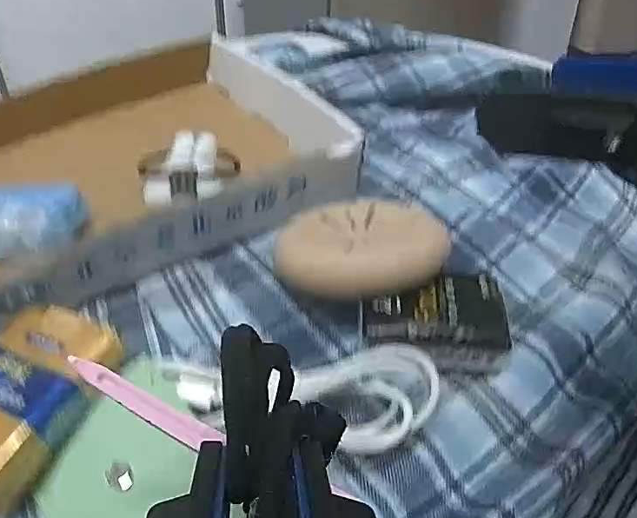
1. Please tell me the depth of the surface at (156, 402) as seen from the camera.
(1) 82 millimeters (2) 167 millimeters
2
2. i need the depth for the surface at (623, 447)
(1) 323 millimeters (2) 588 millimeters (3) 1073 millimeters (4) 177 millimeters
4
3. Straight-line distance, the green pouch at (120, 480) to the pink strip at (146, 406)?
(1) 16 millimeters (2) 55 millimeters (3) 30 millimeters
3
